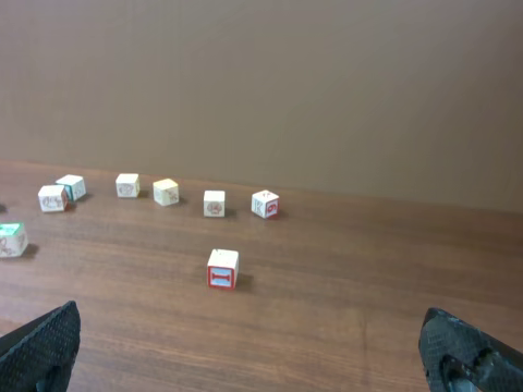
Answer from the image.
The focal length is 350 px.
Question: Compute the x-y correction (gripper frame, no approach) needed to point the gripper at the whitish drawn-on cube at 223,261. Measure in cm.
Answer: left by 3.0, down by 15.2

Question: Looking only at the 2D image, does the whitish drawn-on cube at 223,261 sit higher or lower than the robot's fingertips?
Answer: higher

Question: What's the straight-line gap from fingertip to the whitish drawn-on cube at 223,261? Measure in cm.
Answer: 28.8

